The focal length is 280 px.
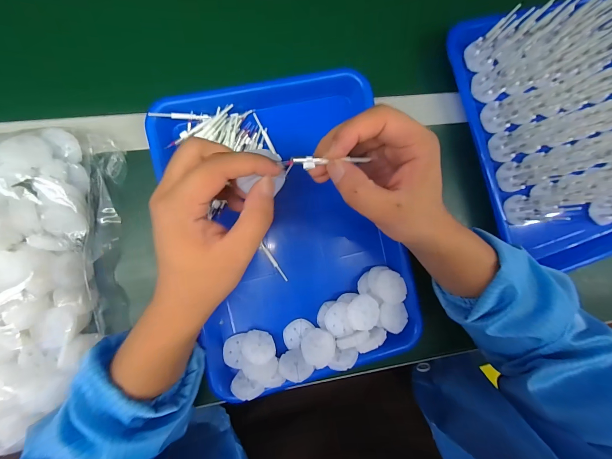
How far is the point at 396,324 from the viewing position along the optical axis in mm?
328

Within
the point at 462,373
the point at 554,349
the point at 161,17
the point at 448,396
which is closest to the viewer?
the point at 554,349

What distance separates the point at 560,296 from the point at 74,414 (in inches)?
16.70

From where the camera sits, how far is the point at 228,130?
31.5 centimetres

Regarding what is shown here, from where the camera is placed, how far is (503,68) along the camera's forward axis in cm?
35.4

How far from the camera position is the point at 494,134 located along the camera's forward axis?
368mm

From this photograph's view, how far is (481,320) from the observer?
0.902 ft

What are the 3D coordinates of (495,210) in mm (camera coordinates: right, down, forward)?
(235, -24, 352)

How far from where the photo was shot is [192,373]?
273 millimetres

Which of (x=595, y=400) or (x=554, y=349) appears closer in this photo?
(x=595, y=400)

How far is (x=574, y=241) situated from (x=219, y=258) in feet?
1.61

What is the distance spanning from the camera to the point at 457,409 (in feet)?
0.99

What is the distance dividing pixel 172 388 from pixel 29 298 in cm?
16.0

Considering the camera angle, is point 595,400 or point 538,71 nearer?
point 595,400

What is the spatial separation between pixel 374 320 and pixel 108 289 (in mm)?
297

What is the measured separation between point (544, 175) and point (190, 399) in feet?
1.58

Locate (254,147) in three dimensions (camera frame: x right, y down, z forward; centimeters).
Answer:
(-5.9, -9.5, 32.8)

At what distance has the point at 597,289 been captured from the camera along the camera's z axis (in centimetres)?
65.2

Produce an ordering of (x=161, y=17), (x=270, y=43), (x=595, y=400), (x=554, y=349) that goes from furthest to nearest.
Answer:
1. (x=270, y=43)
2. (x=161, y=17)
3. (x=554, y=349)
4. (x=595, y=400)

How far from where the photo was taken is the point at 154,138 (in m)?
0.30

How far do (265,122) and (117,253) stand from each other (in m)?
0.24

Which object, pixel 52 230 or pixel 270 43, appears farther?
pixel 270 43

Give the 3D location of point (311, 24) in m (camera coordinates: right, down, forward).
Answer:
(0.014, -0.504, 0.702)
